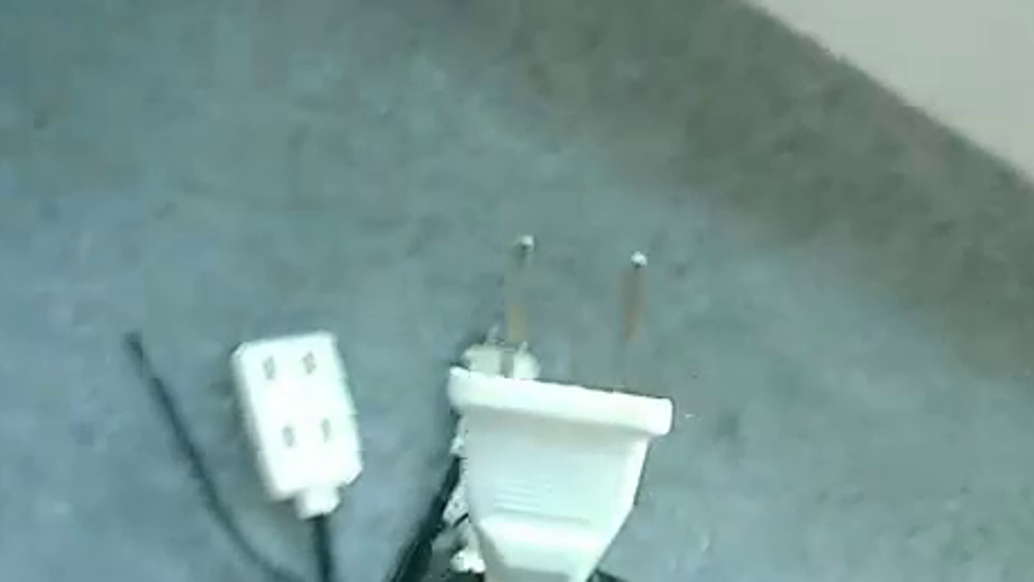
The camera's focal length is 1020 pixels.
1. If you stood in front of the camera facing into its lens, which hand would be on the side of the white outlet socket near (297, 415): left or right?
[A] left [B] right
[B]
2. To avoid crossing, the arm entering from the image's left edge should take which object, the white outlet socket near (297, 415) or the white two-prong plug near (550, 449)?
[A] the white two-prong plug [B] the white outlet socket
[B]
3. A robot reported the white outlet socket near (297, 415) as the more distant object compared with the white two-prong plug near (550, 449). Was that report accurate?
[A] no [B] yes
[B]
